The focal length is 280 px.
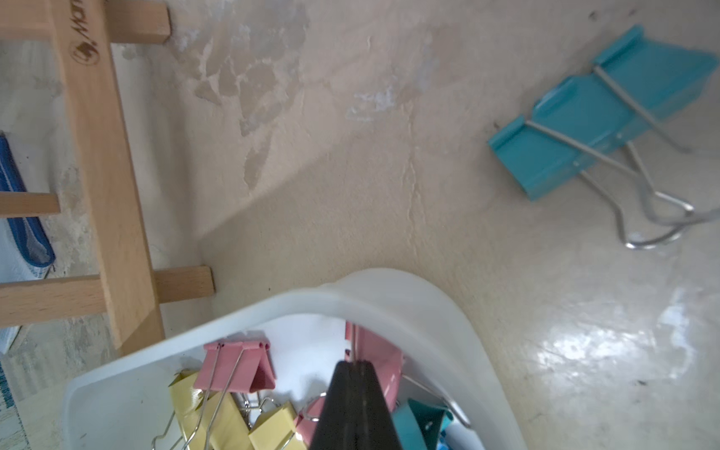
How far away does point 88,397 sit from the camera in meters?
0.167

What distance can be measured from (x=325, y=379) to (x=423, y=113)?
0.462ft

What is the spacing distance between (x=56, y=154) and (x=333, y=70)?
0.992 ft

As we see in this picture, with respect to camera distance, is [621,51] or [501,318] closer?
[621,51]

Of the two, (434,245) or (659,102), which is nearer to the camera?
(659,102)

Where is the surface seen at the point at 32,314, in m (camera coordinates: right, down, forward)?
(-0.160, 0.041, 0.135)

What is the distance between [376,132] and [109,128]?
13.0 cm

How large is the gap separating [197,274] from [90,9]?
0.453 feet

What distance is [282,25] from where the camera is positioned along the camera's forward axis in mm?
144

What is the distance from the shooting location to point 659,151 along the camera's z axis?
9.5 centimetres

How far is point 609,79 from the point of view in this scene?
8.8cm

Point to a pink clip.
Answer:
[376,358]

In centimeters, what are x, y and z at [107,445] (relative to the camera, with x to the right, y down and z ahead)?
(-15.8, 12.8, 17.5)

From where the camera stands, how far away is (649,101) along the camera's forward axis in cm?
7.9

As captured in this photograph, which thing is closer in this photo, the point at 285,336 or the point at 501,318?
the point at 501,318

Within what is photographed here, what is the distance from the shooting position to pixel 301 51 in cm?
14.1

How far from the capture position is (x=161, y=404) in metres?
0.201

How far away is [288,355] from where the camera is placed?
171 millimetres
